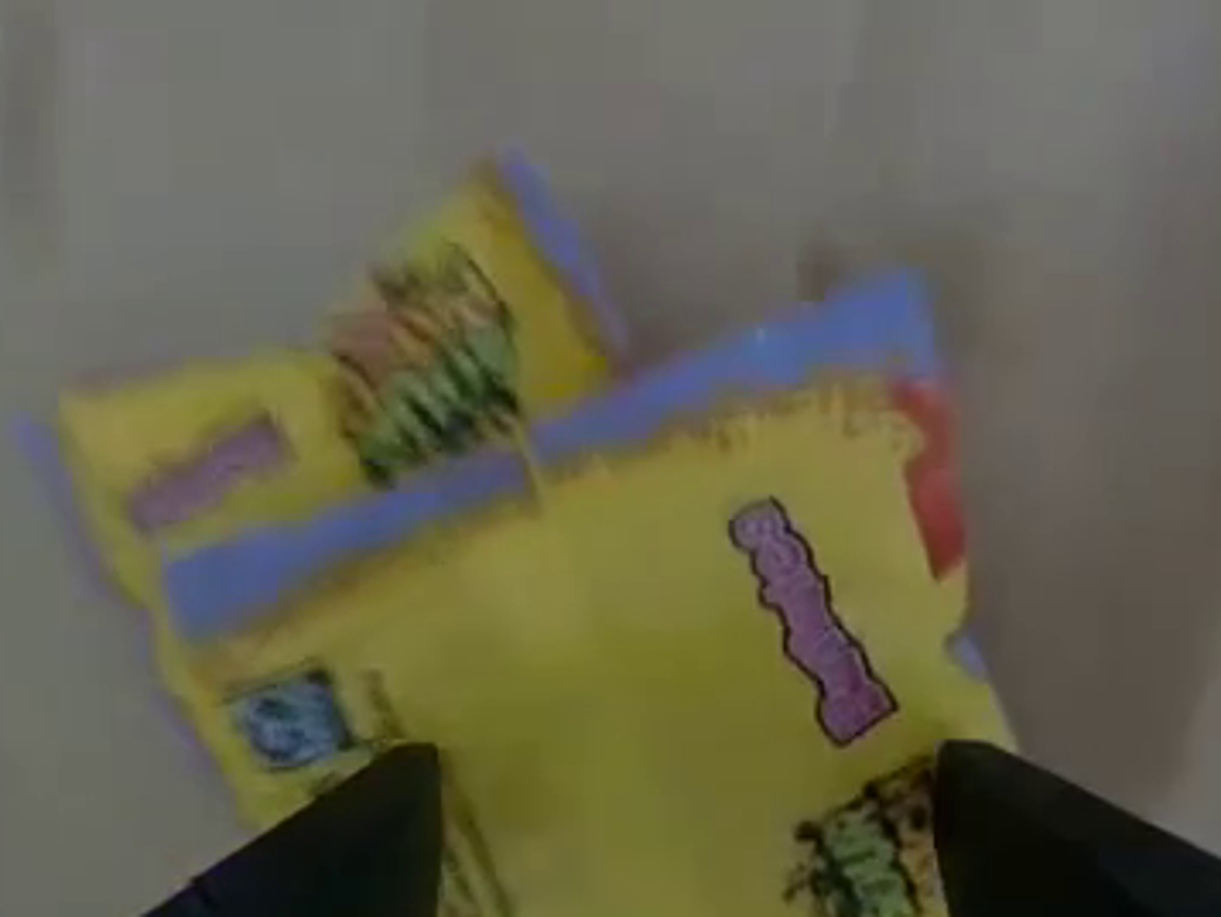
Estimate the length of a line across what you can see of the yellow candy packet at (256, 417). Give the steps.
Real size ~ 6.1 cm
Edges: (77, 507), (582, 255)
Size in pixels = sqrt((582 - 77)**2 + (507 - 255)**2) = 564 px
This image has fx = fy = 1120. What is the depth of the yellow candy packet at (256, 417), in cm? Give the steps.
Depth = focal length * real size / size in pixels = 1120 * 6.1 / 564 = 12.1 cm
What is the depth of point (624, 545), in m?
0.102
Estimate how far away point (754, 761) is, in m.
0.105
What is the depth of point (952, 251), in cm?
11.4
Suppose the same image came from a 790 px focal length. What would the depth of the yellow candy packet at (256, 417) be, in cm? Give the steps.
Depth = focal length * real size / size in pixels = 790 * 6.1 / 564 = 8.5 cm
